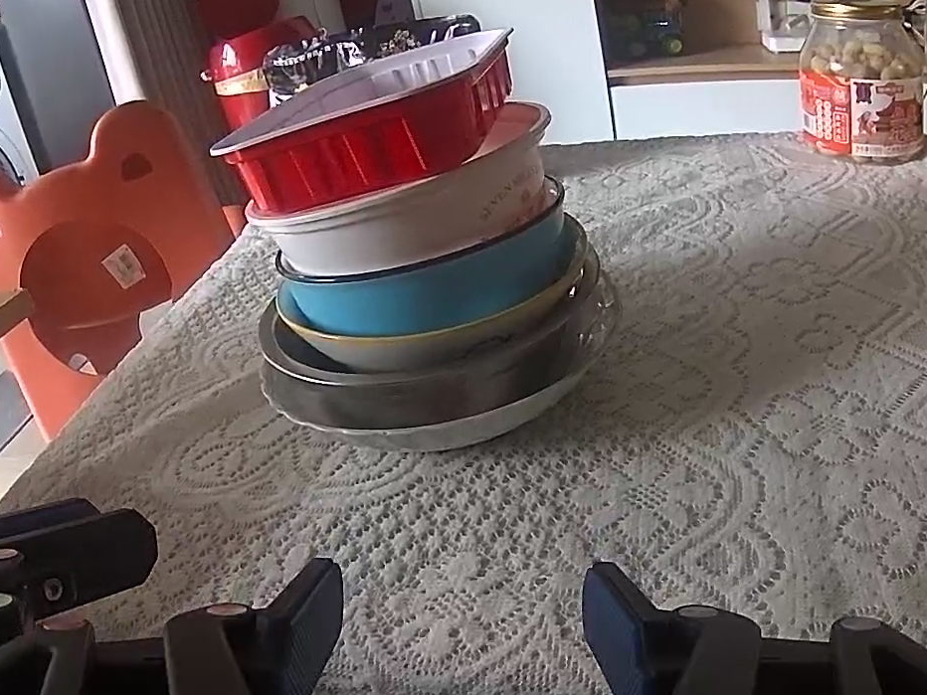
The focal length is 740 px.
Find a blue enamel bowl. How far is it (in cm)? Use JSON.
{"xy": [474, 283], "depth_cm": 30.4}
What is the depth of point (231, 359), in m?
0.483
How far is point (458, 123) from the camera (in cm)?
26.5
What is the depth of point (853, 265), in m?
0.429
